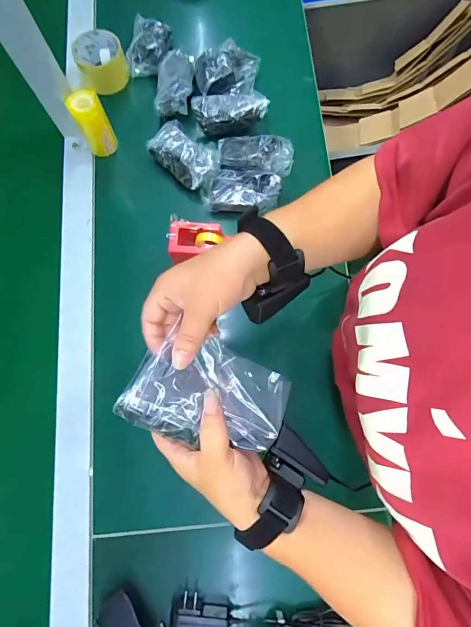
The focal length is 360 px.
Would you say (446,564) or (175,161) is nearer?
(446,564)

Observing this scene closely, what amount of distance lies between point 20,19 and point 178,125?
23.8 centimetres

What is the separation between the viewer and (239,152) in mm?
577

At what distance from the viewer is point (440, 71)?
830mm

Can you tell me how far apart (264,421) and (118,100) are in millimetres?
635

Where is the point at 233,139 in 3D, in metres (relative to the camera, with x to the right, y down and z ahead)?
(-0.004, -0.287, 0.589)

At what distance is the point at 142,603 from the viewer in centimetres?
46.1

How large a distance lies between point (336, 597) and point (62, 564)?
36.4cm

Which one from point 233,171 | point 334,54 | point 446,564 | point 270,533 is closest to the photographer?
point 446,564

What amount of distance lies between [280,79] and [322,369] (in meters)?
1.205

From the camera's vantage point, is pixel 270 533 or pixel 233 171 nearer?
pixel 270 533

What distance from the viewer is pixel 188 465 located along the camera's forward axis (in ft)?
0.989

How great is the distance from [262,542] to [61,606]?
0.340 m

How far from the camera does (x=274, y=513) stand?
0.291 m

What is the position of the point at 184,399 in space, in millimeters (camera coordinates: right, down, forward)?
(-43, 72, 296)

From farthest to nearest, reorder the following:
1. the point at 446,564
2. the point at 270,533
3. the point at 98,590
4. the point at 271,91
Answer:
1. the point at 271,91
2. the point at 98,590
3. the point at 270,533
4. the point at 446,564

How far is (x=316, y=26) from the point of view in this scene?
0.890 meters

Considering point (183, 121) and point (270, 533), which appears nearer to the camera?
point (270, 533)

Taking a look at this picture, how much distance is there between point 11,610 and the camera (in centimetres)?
53.0

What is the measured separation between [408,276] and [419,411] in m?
0.088

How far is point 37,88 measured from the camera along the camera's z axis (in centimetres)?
52.4

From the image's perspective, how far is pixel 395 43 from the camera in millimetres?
939

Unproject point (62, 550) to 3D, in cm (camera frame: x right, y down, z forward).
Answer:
(-22.6, 30.9, 46.7)
